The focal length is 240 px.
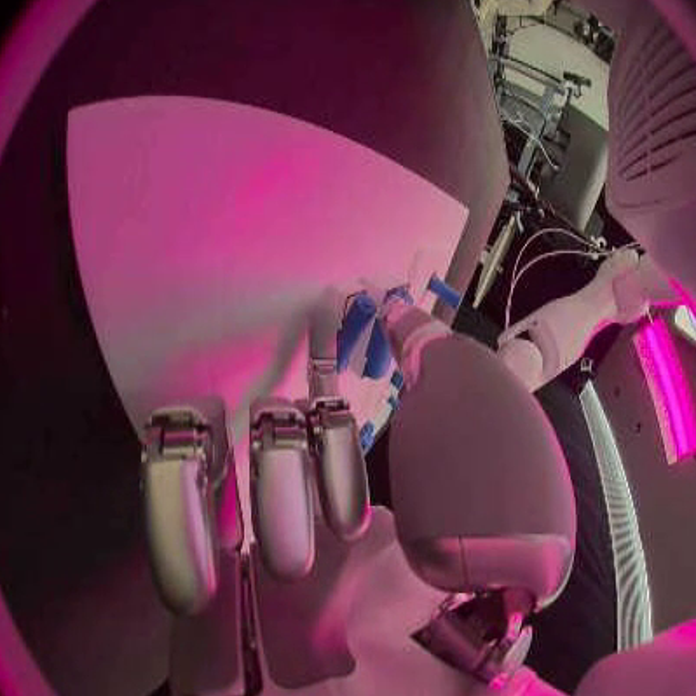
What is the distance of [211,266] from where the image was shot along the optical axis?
0.08 meters

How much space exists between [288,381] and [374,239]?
0.09 metres

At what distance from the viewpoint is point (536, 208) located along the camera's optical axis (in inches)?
23.80

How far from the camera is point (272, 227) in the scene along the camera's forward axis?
3.59 inches

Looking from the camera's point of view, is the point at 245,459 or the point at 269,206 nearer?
the point at 269,206

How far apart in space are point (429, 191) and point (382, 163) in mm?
81

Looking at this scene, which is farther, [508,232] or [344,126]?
[508,232]

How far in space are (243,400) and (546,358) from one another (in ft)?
1.50

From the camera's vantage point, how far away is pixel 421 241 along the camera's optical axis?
0.21 m

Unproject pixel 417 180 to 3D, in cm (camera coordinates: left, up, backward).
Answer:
(-5.1, 10.4, -16.1)

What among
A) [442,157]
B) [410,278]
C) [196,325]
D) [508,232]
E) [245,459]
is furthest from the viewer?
[508,232]

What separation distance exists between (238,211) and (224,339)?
0.04 m

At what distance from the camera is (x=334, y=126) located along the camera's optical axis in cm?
8.9

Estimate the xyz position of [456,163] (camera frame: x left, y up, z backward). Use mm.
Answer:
(-106, 155, -200)

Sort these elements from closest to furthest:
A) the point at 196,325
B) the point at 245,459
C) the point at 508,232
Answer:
the point at 196,325, the point at 245,459, the point at 508,232

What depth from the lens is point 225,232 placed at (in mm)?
76

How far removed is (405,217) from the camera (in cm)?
17.1

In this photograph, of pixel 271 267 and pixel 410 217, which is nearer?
pixel 271 267

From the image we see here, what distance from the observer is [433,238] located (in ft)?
0.77

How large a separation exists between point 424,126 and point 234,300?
0.510ft

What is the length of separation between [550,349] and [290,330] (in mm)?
432

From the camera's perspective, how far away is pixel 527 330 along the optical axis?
0.36 metres

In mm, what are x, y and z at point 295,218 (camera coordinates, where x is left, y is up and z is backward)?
(23, 46, -98)
